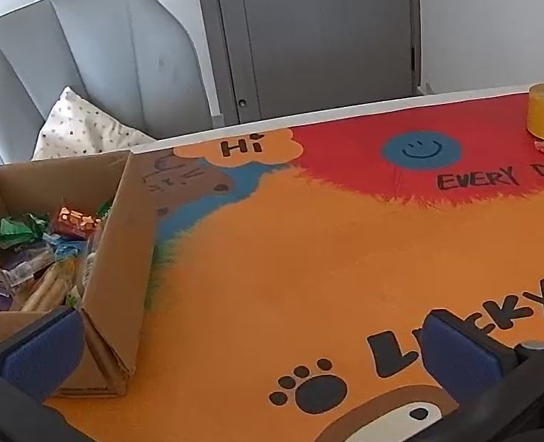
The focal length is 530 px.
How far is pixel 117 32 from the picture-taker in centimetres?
102.2

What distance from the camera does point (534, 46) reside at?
3.980ft

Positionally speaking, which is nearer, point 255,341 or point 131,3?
point 255,341

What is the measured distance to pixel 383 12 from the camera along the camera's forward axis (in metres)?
2.000

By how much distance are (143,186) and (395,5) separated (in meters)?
1.839

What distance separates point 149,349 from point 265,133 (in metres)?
0.358

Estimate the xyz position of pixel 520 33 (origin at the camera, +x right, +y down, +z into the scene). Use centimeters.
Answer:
(68.6, -50.0, 126.9)

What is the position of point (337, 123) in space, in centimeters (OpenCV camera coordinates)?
(8.5, -12.6, 67.4)

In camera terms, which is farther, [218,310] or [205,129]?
[205,129]

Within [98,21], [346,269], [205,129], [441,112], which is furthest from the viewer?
[205,129]

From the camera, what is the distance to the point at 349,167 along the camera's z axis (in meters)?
0.585

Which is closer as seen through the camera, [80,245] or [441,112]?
[80,245]

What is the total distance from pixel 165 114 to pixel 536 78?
95.3cm

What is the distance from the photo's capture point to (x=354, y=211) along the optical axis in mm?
522

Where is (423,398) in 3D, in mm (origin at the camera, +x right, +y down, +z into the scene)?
(105, 124, 342)

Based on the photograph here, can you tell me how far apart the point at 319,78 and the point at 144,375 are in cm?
192.0

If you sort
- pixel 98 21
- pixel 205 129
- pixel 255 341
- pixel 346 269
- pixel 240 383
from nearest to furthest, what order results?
1. pixel 240 383
2. pixel 255 341
3. pixel 346 269
4. pixel 98 21
5. pixel 205 129

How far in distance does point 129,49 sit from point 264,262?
74.9 centimetres

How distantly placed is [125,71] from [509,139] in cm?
78.4

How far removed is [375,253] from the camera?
46.7cm

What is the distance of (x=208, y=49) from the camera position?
6.580 ft

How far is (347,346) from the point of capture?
0.390 meters

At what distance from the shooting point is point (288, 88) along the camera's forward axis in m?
2.157
